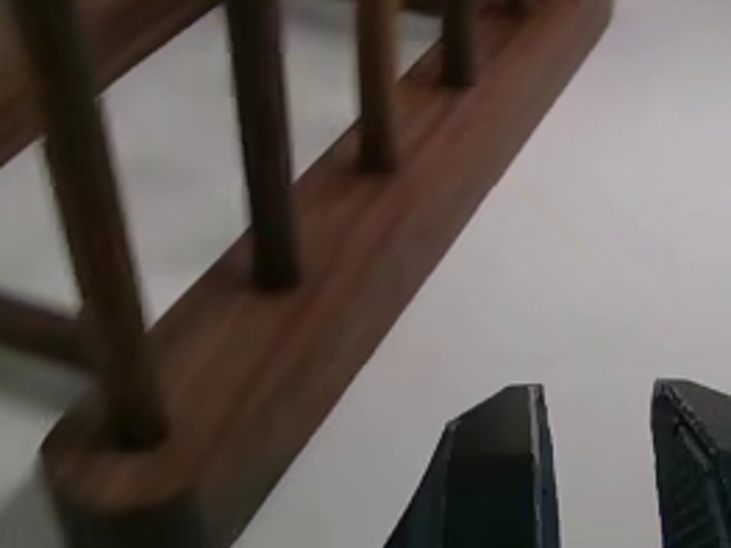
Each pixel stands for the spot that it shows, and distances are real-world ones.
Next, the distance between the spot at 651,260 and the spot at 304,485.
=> 8.6 cm
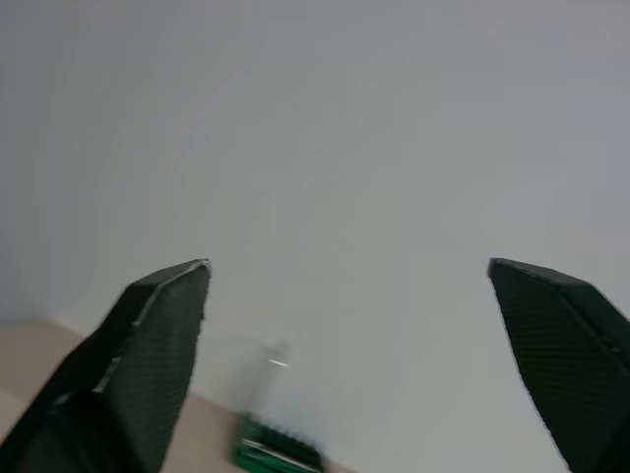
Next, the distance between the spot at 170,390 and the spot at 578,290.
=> 8.0 cm
